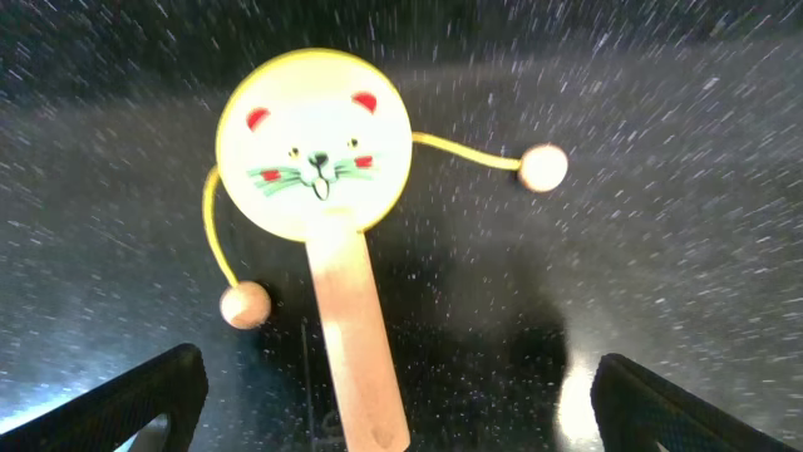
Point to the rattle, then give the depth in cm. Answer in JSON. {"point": [314, 158], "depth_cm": 9.1}
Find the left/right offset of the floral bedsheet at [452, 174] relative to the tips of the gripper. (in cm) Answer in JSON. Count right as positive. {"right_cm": null}
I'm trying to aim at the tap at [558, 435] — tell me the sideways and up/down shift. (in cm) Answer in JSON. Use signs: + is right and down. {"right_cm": null, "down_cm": null}
